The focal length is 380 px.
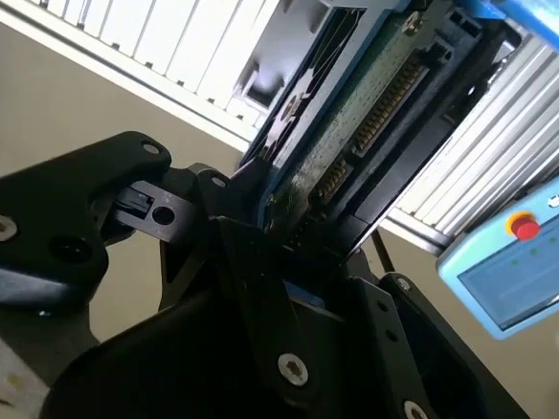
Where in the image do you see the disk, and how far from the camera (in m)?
[369,121], 0.103 m

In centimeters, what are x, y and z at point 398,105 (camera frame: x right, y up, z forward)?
(3.1, 2.7, 9.9)

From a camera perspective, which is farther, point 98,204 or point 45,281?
point 98,204

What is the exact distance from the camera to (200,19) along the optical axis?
408 mm

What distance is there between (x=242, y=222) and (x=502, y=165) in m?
0.50

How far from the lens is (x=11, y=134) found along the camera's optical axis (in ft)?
4.28

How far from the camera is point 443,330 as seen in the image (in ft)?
0.35

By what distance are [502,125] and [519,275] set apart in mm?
227

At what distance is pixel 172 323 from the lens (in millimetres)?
73

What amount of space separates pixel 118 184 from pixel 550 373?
252.5 centimetres

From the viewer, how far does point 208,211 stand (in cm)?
10.2

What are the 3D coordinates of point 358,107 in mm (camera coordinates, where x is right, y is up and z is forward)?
(22, 29, 108)

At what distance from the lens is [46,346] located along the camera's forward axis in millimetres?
60

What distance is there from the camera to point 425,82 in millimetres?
95

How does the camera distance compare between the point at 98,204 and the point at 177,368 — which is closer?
the point at 177,368

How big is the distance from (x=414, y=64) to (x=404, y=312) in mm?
70

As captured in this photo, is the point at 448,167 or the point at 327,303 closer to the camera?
the point at 327,303

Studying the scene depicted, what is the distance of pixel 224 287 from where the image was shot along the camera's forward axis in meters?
0.08
